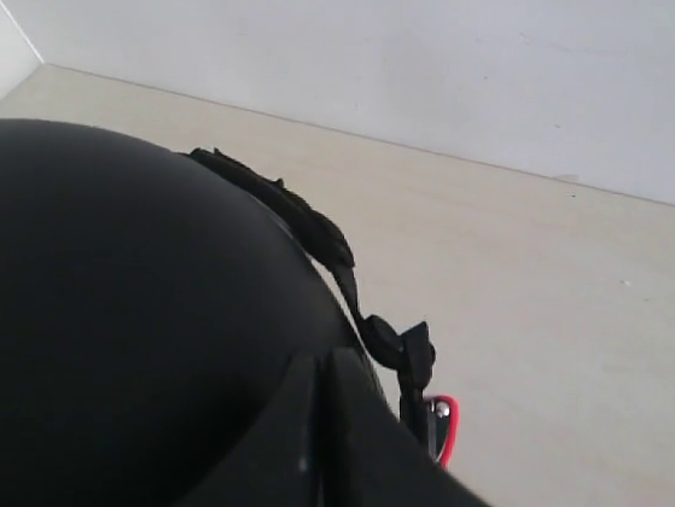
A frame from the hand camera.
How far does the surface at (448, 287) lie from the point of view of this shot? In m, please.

around 0.539 meters

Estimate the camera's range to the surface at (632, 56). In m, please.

around 0.436 meters

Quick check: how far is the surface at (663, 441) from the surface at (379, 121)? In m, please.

around 0.391 meters

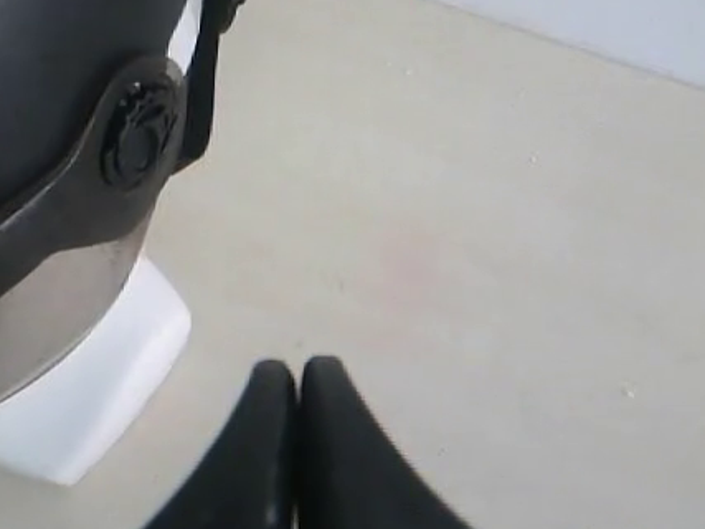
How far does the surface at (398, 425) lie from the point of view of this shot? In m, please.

around 0.497 meters

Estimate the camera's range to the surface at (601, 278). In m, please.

around 0.573 meters

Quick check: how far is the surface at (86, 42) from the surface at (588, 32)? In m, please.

around 0.556 meters

